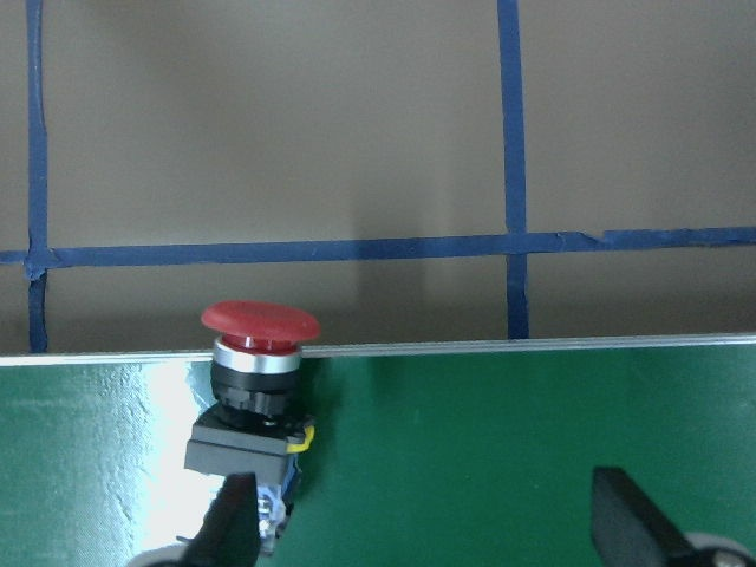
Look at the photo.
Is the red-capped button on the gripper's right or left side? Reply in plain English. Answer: With the gripper as reference, the red-capped button sits to the left.
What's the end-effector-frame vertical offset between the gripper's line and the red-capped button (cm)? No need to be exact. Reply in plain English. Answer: In the wrist camera image, the vertical offset of the red-capped button from the gripper's pointing line is 4 centimetres up.
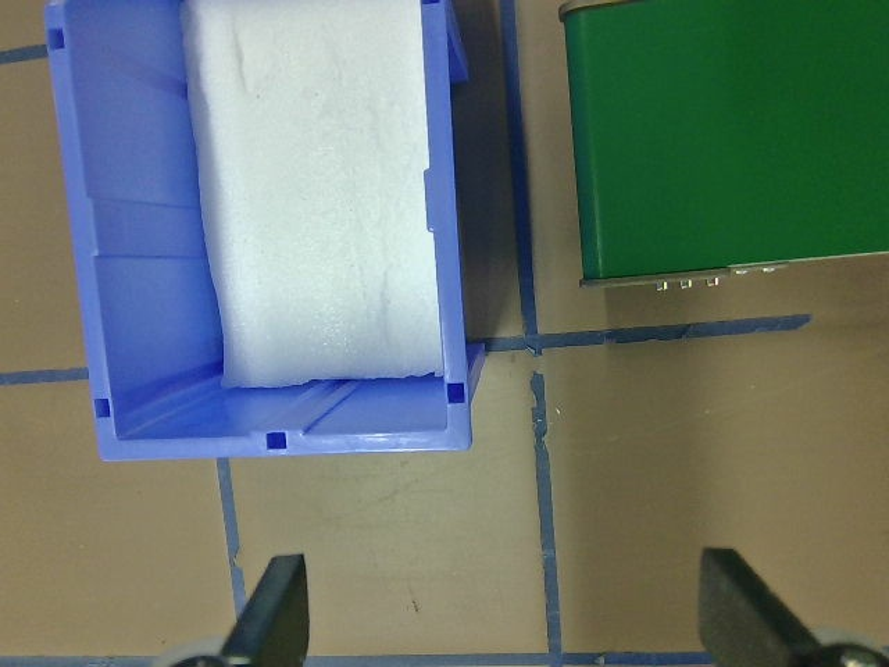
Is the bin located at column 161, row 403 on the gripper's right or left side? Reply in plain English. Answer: With the gripper as reference, the bin located at column 161, row 403 sits to the left.
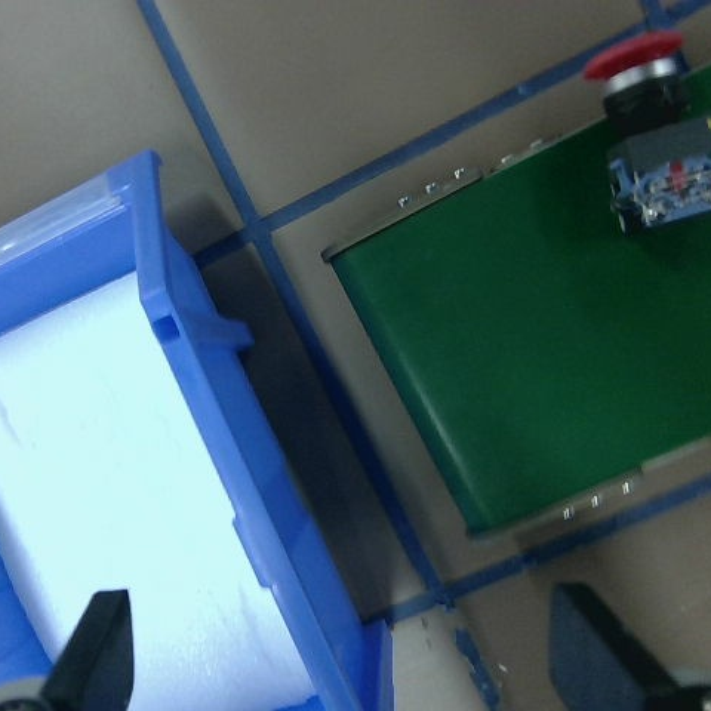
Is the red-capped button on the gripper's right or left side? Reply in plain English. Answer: With the gripper as reference, the red-capped button sits to the right.
